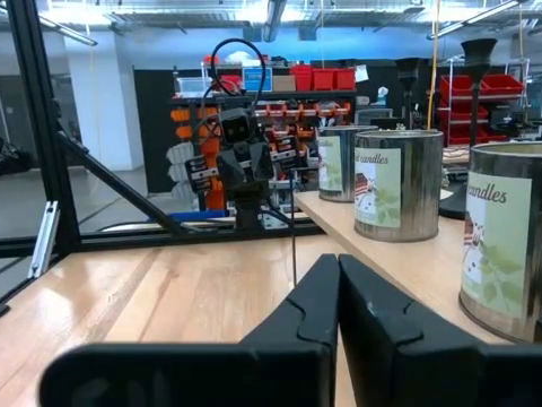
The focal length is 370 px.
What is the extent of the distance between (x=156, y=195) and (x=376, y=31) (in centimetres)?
344.6

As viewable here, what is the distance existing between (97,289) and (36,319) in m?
0.091

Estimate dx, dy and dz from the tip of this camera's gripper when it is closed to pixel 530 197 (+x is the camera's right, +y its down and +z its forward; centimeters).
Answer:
(9.4, -2.2, 4.2)

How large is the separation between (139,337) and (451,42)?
5.597 meters

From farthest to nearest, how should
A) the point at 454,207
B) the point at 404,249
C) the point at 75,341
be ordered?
1. the point at 75,341
2. the point at 454,207
3. the point at 404,249

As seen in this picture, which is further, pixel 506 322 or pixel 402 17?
pixel 402 17

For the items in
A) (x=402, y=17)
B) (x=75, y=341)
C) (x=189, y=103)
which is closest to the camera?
(x=75, y=341)

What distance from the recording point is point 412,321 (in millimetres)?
63

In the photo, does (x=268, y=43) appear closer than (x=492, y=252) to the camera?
No

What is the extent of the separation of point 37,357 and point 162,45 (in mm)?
5047

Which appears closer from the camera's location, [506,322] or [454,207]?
[506,322]

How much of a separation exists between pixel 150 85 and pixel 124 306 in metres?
3.905

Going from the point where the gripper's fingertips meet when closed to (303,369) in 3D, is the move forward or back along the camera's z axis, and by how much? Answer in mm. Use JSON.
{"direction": "back", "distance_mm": 73}

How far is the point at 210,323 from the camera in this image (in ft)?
1.547

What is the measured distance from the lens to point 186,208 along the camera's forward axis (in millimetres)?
3182

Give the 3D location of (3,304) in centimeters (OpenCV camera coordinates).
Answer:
(-37.9, 14.4, 54.5)

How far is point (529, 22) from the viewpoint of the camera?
4.609 meters

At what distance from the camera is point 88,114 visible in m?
4.889

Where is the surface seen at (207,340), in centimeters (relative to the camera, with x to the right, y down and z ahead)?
(-7.5, 16.3, 44.0)

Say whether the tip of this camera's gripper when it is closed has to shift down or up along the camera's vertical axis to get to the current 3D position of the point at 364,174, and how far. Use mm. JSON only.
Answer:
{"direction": "up", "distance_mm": 44}

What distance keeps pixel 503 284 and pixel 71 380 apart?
0.610 ft

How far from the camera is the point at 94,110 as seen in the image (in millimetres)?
4882

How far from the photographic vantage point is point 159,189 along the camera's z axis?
4256 mm

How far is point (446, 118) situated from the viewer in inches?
166.92

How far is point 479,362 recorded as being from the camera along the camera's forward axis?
0.112 feet

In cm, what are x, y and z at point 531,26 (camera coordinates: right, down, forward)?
(349.4, -237.7, 461.2)

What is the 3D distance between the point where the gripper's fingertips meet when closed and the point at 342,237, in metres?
0.233
